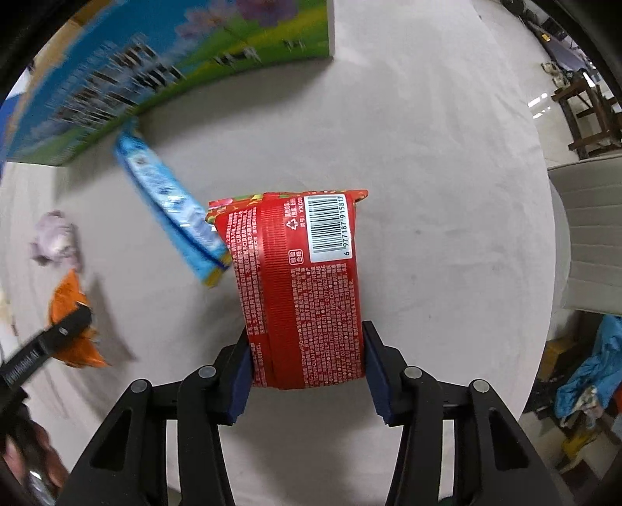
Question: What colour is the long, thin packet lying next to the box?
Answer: Blue

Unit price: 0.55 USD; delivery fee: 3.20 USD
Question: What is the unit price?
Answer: 0.55 USD

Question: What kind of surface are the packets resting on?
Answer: A table covered with a white cloth

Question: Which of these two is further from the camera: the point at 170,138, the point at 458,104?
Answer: point at 170,138

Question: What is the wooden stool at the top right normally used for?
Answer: Sitting on

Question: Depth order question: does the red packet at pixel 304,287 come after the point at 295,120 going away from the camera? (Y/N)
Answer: N

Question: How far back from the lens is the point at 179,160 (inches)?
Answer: 5.1

